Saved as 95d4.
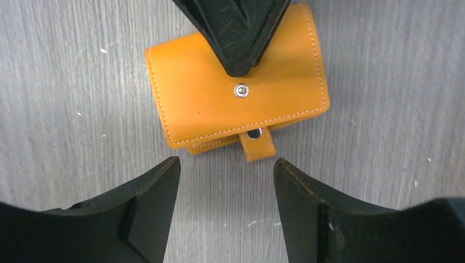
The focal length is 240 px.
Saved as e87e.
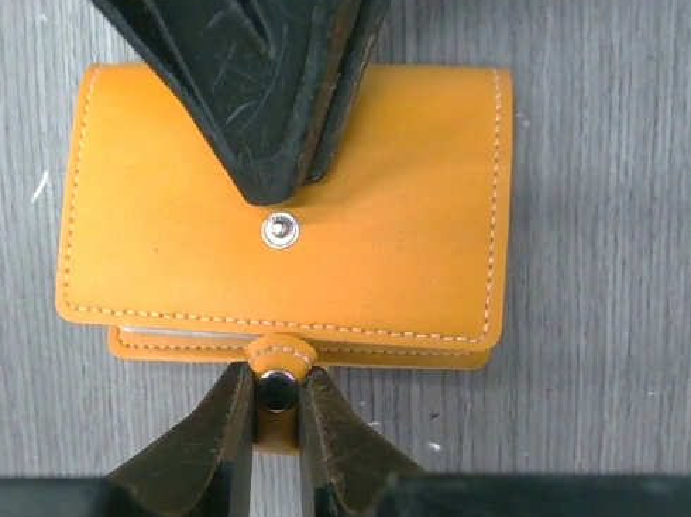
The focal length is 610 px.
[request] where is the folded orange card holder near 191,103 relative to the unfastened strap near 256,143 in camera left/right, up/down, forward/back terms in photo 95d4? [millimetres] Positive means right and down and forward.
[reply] [-41, -25, -11]
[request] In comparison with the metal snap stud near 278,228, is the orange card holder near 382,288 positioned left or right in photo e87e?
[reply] right
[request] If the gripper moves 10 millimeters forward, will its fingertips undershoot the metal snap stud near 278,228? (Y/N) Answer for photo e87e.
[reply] Y
